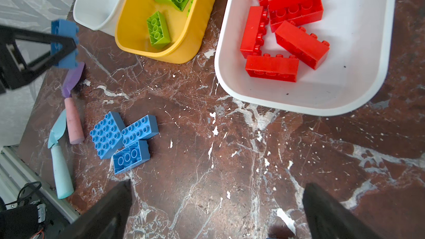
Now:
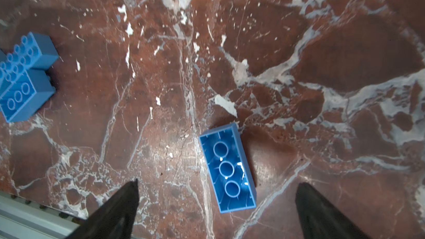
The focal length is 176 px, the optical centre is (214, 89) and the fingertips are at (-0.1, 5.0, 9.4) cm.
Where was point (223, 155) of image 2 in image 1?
out of view
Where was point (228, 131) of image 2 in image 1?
out of view
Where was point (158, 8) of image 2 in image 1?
[240, 123]
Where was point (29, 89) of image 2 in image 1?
[137, 155]
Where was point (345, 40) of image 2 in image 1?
[401, 203]
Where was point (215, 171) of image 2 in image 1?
out of view
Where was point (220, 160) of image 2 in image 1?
out of view
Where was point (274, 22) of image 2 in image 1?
[336, 165]
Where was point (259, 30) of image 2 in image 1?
[322, 167]
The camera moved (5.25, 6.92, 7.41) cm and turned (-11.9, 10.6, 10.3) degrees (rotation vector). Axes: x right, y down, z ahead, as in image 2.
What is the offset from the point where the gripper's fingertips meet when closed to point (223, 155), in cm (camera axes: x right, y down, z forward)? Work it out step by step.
Same point in image 1: out of view, so can't triangulate
Depth by eye ≈ 14.8 cm
Right of the camera ≈ 0.7 cm
Down from the camera ≈ 5.2 cm
From the fingertips = (right, down, depth) - fingertips = (0.7, 5.2, 14.8) - (-0.1, 5.0, 9.4) = (0.8, 0.2, 5.4) cm
Between the fingers? no
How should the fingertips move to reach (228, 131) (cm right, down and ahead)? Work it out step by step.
Same point in image 1: out of view, so can't triangulate
Depth by eye ≈ 15.0 cm
Right of the camera ≈ 1.2 cm
Down from the camera ≈ 3.3 cm
From the fingertips = (right, down, depth) - fingertips = (1.2, 3.3, 15.0) - (-0.1, 5.0, 9.4) = (1.3, -1.7, 5.6) cm
Between the fingers? no
